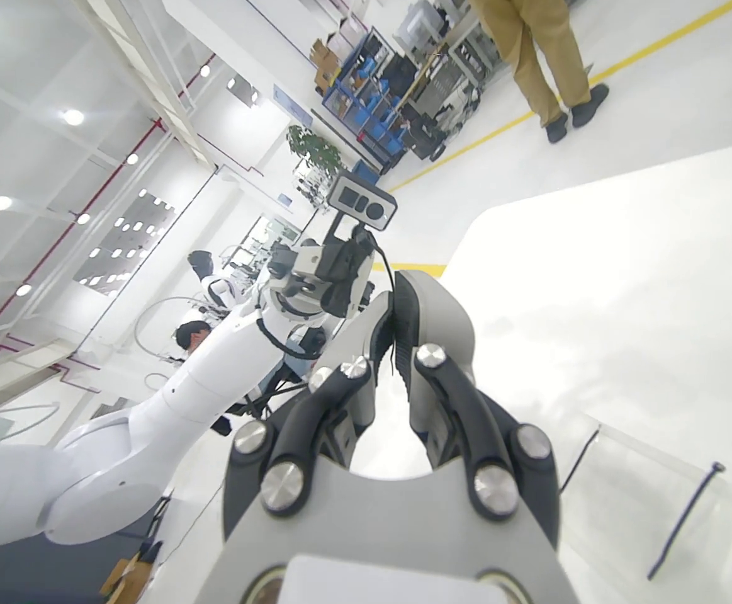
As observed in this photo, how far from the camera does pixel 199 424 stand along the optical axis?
38.9 centimetres

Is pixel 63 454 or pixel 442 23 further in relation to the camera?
pixel 442 23

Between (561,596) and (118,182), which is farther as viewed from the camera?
(118,182)

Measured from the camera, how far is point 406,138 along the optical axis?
3.731 metres

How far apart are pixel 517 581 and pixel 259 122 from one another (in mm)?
7716

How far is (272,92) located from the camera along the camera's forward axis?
4908mm

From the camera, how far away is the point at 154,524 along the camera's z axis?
439.5 cm

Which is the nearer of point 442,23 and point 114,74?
point 442,23

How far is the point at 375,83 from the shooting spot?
170.02 inches

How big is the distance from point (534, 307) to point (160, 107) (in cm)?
766.5

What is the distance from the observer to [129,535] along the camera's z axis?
3915mm

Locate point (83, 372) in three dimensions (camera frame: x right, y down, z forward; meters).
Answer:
(-5.285, 1.299, 5.931)

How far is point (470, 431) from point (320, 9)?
7.625 metres

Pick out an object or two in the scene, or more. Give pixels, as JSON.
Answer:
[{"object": "clear tray", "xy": [631, 475]}]

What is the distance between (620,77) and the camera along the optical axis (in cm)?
143.9

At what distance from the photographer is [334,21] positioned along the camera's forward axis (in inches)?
204.39

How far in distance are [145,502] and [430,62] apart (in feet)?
14.496

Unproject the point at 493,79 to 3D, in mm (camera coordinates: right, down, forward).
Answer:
(1621, -2826, 3265)
